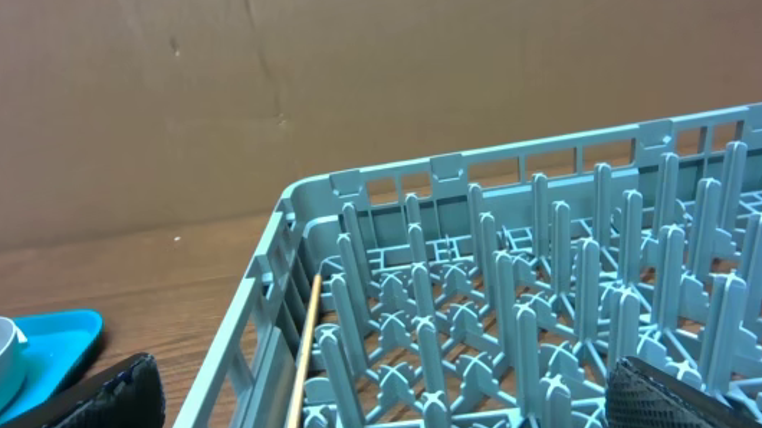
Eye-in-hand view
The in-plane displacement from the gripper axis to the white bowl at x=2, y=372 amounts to 30.4 cm left and 20.0 cm down.
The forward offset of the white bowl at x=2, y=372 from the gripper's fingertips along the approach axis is 20.6 cm.
